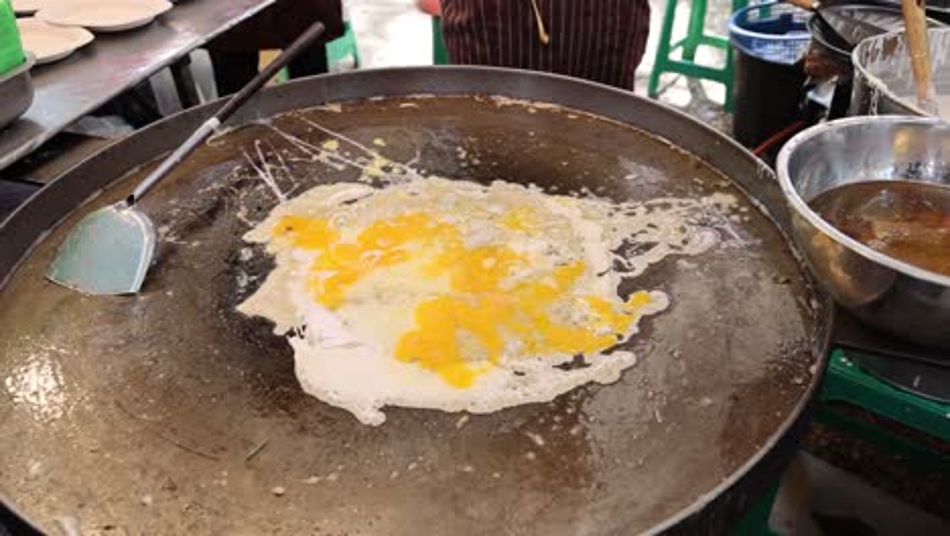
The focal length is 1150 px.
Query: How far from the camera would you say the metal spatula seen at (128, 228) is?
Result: I'd estimate 1.24 meters.
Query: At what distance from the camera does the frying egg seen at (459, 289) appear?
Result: It's roughly 1.20 meters from the lens.
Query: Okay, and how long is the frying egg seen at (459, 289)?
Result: I'd guess 0.50 meters.
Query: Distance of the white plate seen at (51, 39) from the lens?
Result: About 1.72 meters from the camera.
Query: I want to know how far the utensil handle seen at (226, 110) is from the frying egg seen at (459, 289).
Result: Somewhere around 0.39 meters.
